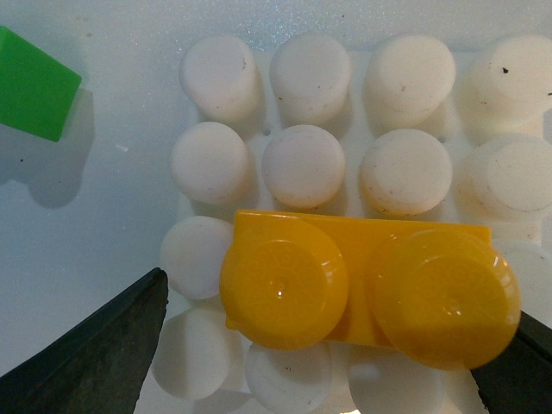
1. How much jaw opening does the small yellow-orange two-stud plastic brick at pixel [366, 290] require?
About 0.029 metres across.
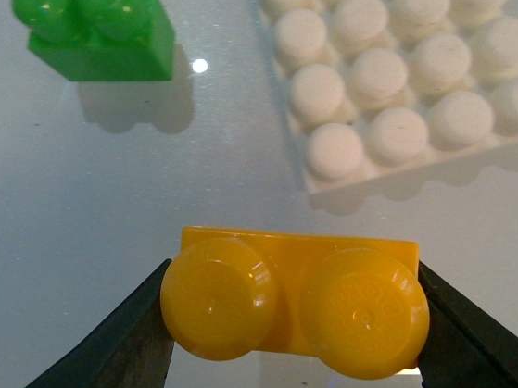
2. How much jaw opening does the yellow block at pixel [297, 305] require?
About 0.028 metres across.
